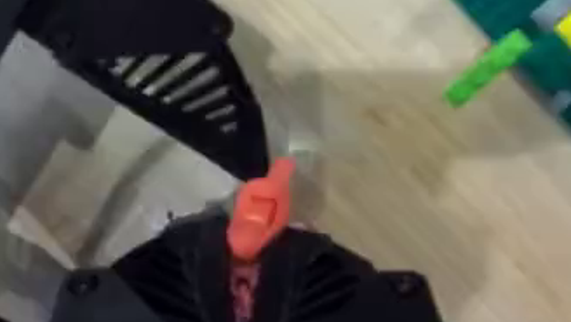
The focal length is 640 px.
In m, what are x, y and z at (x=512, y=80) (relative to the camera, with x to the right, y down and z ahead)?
(0.095, -0.034, 0.278)

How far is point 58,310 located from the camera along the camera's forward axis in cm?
14.8

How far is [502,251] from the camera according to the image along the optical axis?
281 millimetres

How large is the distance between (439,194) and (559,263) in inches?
2.32

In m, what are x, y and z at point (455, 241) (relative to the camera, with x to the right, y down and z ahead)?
(0.073, 0.035, 0.282)

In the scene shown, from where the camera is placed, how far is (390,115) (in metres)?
0.280

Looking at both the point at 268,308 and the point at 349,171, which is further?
the point at 349,171

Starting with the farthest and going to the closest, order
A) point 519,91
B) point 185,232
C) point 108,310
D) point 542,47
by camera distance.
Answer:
point 519,91, point 542,47, point 185,232, point 108,310

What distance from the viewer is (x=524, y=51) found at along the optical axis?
22.3 cm

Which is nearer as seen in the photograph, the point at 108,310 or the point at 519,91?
the point at 108,310

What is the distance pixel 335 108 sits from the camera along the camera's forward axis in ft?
0.922

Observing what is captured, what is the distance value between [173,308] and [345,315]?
43 mm

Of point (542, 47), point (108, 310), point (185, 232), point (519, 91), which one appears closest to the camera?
point (108, 310)

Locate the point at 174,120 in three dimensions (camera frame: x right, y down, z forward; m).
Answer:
(-0.037, -0.013, 0.214)

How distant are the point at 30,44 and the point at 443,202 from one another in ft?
0.645

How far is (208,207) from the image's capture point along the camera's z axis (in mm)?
279

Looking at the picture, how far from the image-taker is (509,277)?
281 mm

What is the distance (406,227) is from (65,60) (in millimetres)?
164

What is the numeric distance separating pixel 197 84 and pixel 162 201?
87 mm

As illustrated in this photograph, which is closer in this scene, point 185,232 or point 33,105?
point 185,232

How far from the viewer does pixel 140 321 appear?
0.481 feet

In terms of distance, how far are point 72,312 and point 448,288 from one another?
0.599 ft

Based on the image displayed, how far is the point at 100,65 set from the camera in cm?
19.2
